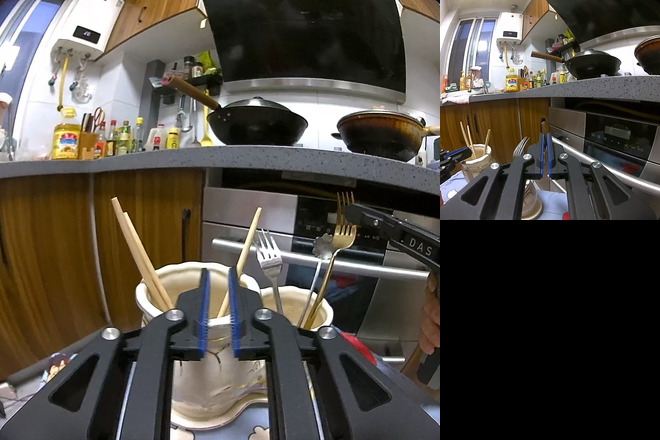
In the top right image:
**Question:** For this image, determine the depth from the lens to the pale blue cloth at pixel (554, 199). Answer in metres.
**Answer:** around 0.190 m

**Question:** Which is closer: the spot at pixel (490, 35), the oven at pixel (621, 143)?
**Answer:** the oven at pixel (621, 143)

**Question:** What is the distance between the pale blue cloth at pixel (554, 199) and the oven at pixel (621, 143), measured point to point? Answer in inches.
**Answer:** around 8.4 in

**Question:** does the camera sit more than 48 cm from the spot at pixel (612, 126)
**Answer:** no

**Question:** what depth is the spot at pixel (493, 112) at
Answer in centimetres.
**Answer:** around 73.8 cm

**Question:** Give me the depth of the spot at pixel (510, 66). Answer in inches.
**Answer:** around 49.3 in

